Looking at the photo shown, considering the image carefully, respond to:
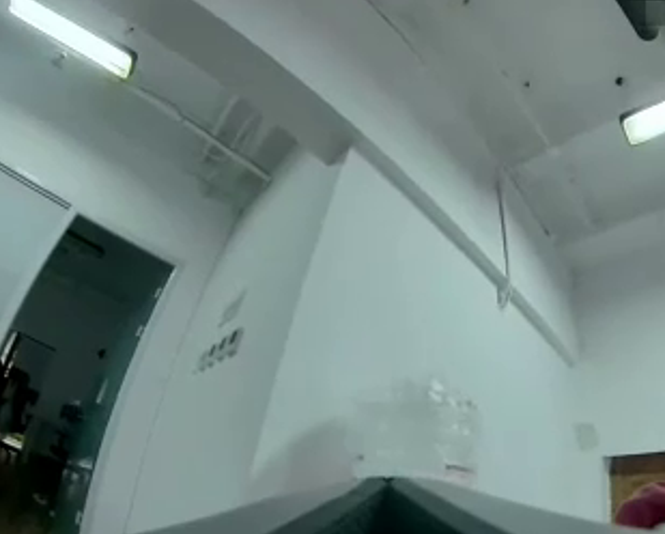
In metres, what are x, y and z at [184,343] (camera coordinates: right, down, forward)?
(-0.985, 0.474, 2.045)

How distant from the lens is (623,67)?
1431 mm

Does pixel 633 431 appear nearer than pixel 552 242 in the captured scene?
Yes

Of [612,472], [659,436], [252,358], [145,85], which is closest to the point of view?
[252,358]

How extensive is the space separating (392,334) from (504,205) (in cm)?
141.4

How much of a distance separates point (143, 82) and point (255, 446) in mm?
2959

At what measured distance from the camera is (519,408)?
128.3 centimetres

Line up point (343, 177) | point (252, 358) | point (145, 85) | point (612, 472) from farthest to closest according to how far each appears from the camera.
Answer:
point (145, 85) > point (612, 472) > point (343, 177) > point (252, 358)

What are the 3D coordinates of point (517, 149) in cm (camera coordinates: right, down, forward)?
(126.1, -87.2, 204.2)

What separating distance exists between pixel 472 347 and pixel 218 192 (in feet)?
8.183

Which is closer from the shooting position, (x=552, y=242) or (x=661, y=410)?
(x=661, y=410)

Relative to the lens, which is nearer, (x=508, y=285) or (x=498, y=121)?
(x=508, y=285)

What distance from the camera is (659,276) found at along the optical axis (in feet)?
6.269

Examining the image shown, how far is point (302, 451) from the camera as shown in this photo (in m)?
0.587

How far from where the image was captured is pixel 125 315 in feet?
7.003

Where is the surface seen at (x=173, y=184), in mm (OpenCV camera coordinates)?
(-1314, -704, 2639)

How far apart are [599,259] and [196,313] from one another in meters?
3.334

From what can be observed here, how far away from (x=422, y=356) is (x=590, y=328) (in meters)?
2.310

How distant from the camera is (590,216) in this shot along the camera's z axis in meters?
2.177

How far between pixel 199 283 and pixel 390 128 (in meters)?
1.865

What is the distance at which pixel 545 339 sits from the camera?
182.7 cm

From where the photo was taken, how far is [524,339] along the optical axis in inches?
61.73

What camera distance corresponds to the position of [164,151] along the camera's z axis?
2.680 meters
